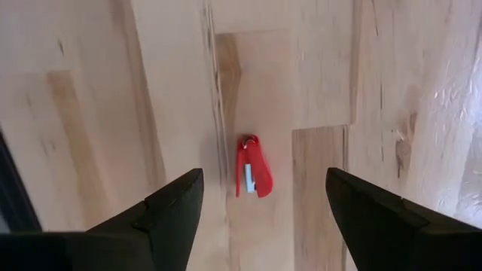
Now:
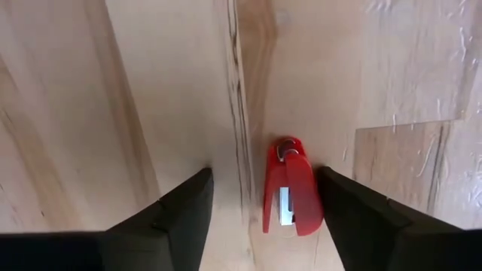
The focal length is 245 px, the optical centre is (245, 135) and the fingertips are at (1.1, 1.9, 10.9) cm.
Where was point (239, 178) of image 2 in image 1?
[219, 164]
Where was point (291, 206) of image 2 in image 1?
[253, 178]
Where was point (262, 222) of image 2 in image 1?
[235, 189]
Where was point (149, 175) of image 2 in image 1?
[159, 165]
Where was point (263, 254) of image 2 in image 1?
[236, 216]
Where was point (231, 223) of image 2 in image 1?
[213, 199]
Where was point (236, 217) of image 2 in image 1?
[217, 193]
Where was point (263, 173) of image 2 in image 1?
[234, 159]
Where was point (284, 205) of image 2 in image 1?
[248, 177]
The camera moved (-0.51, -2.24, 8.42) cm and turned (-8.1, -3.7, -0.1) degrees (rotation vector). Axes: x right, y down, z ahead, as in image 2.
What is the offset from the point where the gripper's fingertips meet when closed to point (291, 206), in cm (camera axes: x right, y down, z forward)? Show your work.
Match in image 1: (253, 178)
Lens distortion: small
With the camera's turn undone = (253, 178) rotated by (8.1, 3.7, 0.1) degrees = (269, 143)
Parallax in y = 143 − 206 = -63 px
Pixels from centre = 143 − 135 = 8 px
Depth = (focal length × move down − pixels from centre × move ahead) / parallax = (245 × (-2.24) − 8 × 8.42) / (-63) = (-548.8 − 67.36) / (-63) = -616.16 / (-63) = 9.8 cm
Right of the camera = (x − centre x) × depth / focal length = (291 − 245) × 9.8 / 245 = 1.8 cm
Down from the camera = (y − centre y) × depth / focal length = (206 − 135) × 9.8 / 245 = 2.8 cm
From the fingertips = (right, down, depth) − fingertips = (1.8, 2.8, 9.8) − (1.1, 1.9, 10.9) = (0.7, 0.9, -1.1) cm
Is that point where the fingertips would close? yes
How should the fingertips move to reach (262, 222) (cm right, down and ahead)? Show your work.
Match in image 1: (235, 189)
Lens distortion: small
With the camera's turn undone = (235, 189) rotated by (8.1, 3.7, 0.1) degrees = (251, 154)
Parallax in y = 154 − 222 = -68 px
Pixels from centre = 154 − 135 = 19 px
Depth = (focal length × move down − pixels from centre × move ahead) / parallax = (245 × (-2.24) − 19 × 8.42) / (-68) = (-548.8 − 159.98) / (-68) = -708.78 / (-68) = 10.4 cm
Right of the camera = (x − centre x) × depth / focal length = (262 − 245) × 10.4 / 245 = 0.7 cm
Down from the camera = (y − centre y) × depth / focal length = (222 − 135) × 10.4 / 245 = 3.7 cm
From the fingertips = (right, down, depth) − fingertips = (0.7, 3.7, 10.4) − (1.1, 1.9, 10.9) = (-0.4, 1.8, -0.5) cm
Is that point where the fingertips would close? maybe
